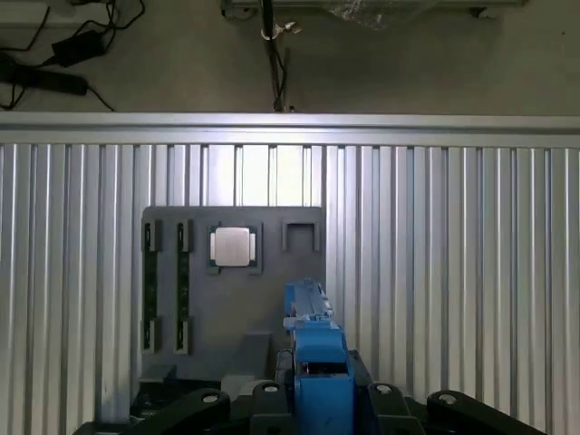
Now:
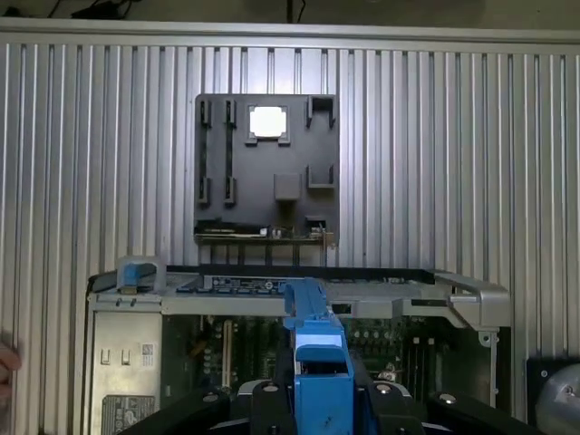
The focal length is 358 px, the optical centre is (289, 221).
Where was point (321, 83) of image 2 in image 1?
[302, 189]
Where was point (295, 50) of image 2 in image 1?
[270, 146]
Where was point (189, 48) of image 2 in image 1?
[136, 146]
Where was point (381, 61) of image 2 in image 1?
[379, 159]
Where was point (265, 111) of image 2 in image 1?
[230, 234]
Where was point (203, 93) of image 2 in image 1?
[153, 206]
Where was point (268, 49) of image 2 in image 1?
[235, 146]
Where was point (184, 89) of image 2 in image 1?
[130, 198]
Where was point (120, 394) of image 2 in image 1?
out of view
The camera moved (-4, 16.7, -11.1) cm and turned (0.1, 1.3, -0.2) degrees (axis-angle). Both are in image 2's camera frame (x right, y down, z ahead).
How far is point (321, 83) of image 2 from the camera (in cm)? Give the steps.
Same point in image 1: (302, 189)
Lens distortion: small
With the camera's turn undone = (302, 189) rotated by (-0.1, -1.3, 0.2) degrees = (294, 190)
Parallax in y = 190 − 83 = 107 px
Pixels from centre = 190 − 221 = -31 px
Depth = (focal length × move down − pixels from centre × move ahead) / parallax = (358 × 16.7 − (-31) × (-11.1)) / 107 = (5978.6 − 344.1) / 107 = 5634.5 / 107 = 52.7 cm
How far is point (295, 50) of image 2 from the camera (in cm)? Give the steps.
Same point in image 1: (270, 146)
Lens distortion: small
With the camera's turn undone = (270, 146) rotated by (-0.1, -1.3, 0.2) degrees = (262, 146)
Parallax in y = 146 − 50 = 96 px
Pixels from centre = 146 − 221 = -75 px
Depth = (focal length × move down − pixels from centre × move ahead) / parallax = (358 × 16.7 − (-75) × (-11.1)) / 96 = (5978.6 − 832.5) / 96 = 5146.1 / 96 = 53.6 cm
